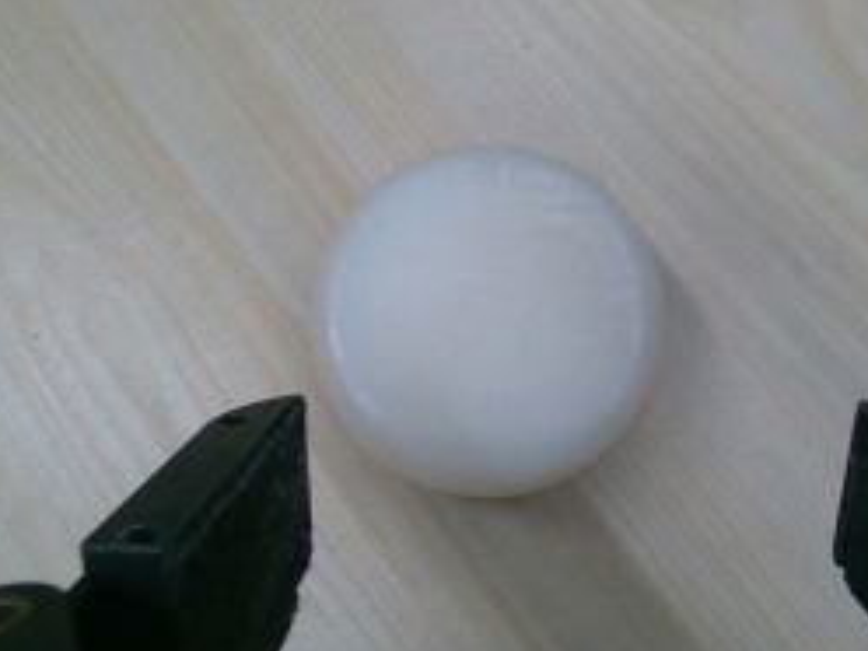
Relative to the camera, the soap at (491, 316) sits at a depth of 13.6 cm.
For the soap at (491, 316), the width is 6.1 cm.
